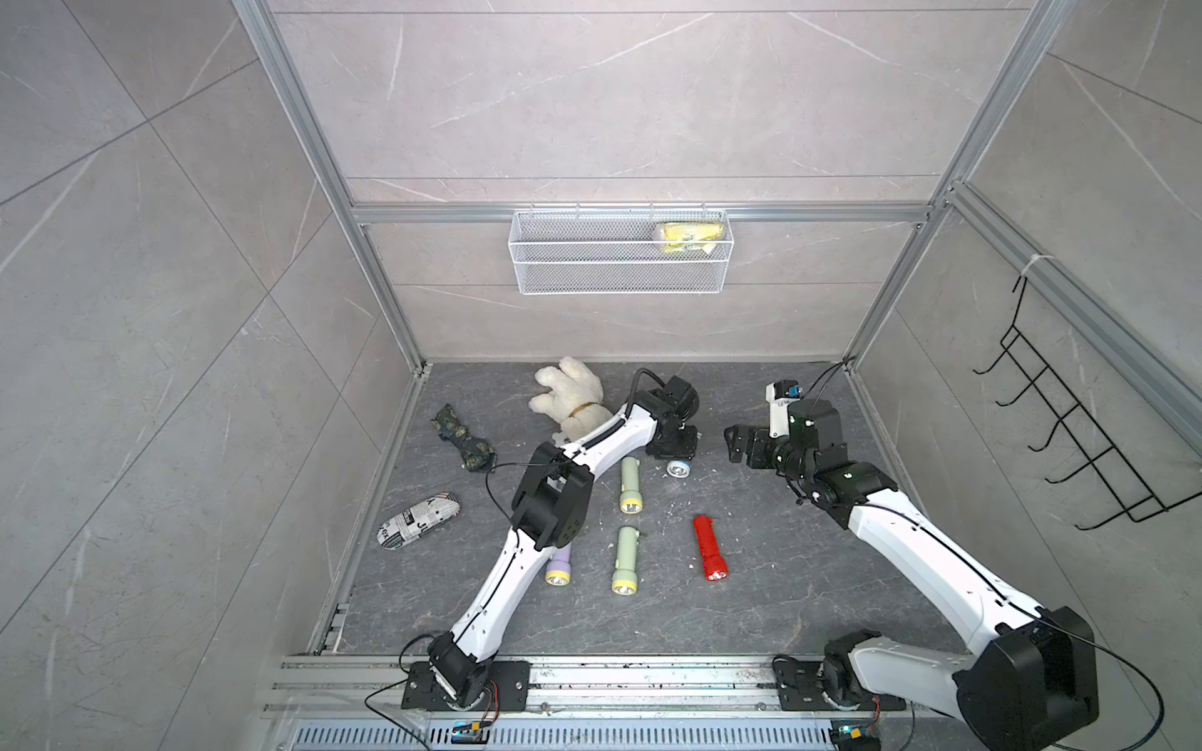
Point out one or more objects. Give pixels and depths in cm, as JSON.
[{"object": "red flashlight", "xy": [715, 564], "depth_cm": 85.0}]
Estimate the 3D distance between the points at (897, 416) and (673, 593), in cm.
70.4
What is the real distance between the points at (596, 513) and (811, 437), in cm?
48.8
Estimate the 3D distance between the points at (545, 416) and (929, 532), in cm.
78.4
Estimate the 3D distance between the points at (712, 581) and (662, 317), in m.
0.628
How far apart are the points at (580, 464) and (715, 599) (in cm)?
42.3
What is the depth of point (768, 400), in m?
0.757
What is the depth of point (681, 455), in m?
0.909
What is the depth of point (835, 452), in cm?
61.9
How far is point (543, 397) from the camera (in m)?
1.089
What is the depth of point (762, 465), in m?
0.743
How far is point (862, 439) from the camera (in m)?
1.080
